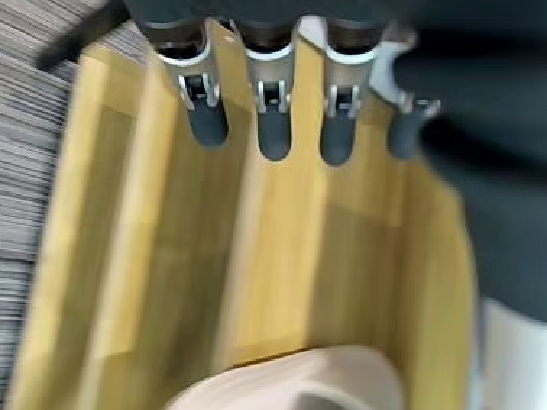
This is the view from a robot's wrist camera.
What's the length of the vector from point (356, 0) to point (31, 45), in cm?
65.3 centimeters

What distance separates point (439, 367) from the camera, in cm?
37.5 centimeters

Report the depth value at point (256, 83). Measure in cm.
14.6 centimeters

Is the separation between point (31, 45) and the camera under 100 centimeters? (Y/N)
Y

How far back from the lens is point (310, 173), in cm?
34.4 centimeters

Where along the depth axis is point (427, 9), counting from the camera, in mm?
60 millimeters

